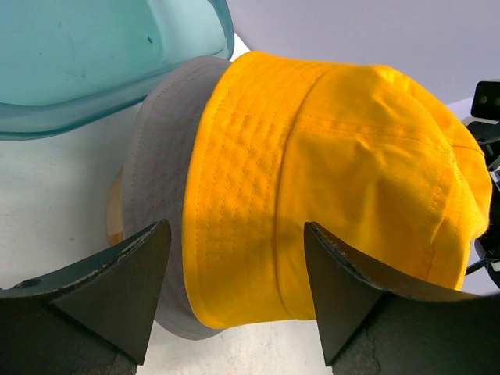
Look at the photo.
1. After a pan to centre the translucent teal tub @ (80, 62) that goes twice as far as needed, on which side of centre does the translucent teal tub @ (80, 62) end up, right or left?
right
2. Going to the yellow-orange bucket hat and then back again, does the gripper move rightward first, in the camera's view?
yes
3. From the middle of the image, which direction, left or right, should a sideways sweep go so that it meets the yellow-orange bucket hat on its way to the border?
right
